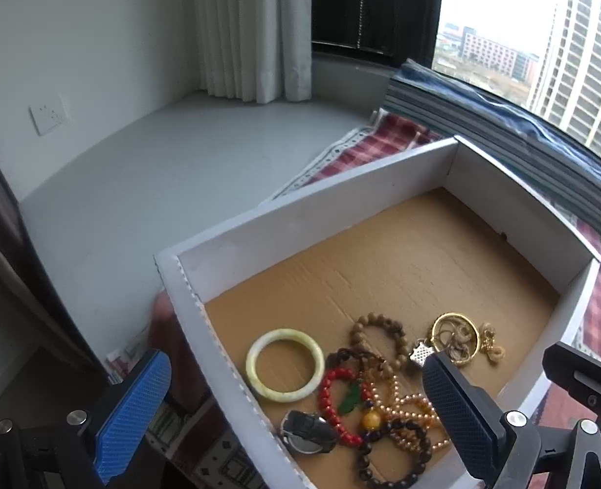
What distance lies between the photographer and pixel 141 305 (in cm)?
33.2

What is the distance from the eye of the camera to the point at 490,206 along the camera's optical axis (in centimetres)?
42.0

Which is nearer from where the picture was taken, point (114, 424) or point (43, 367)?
point (114, 424)

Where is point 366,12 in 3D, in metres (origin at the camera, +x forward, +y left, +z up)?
(0.644, -0.183, 0.649)

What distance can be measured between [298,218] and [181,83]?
2.449ft

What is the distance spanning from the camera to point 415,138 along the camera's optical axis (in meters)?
0.590

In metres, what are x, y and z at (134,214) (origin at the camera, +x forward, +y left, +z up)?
(0.448, 0.276, 0.054)

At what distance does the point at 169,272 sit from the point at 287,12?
2.240ft

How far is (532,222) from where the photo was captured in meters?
0.359

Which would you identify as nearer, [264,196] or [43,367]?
[264,196]

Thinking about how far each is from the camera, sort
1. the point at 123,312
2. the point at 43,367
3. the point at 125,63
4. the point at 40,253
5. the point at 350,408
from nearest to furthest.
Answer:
the point at 350,408 → the point at 123,312 → the point at 40,253 → the point at 125,63 → the point at 43,367

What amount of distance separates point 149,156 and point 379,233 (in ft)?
1.612

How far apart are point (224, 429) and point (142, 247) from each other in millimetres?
284

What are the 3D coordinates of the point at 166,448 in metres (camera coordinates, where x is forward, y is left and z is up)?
(0.218, 0.127, -0.190)

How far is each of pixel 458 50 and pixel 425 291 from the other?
0.678m

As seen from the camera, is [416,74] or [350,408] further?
[416,74]

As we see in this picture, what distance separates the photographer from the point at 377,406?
24.9cm

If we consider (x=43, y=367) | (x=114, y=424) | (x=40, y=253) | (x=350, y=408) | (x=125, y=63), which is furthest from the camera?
(x=43, y=367)

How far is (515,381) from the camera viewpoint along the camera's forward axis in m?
0.246

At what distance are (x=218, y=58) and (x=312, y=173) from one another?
505 mm

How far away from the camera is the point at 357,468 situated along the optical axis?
0.213 meters

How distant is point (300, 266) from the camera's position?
368mm

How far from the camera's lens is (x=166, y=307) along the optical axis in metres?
0.314
